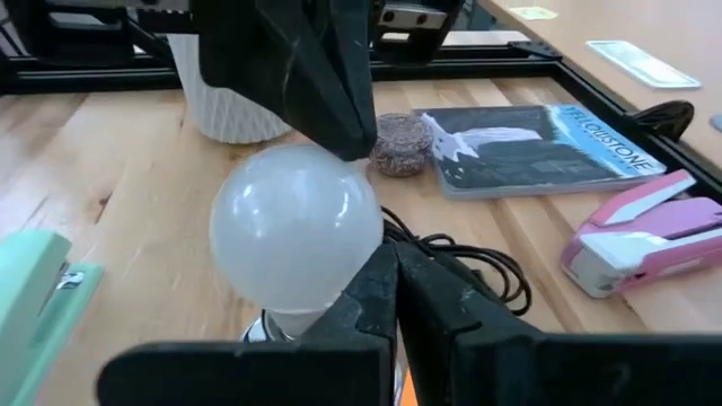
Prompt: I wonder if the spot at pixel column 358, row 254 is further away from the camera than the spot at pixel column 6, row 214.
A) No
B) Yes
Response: A)

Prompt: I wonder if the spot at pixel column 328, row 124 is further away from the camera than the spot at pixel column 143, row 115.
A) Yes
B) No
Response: B)

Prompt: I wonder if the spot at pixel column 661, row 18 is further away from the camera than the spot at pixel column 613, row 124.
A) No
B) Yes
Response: B)

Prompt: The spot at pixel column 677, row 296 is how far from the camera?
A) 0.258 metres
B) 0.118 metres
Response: A)

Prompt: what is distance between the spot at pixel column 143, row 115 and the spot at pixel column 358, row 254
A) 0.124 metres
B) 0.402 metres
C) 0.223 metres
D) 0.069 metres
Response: B)

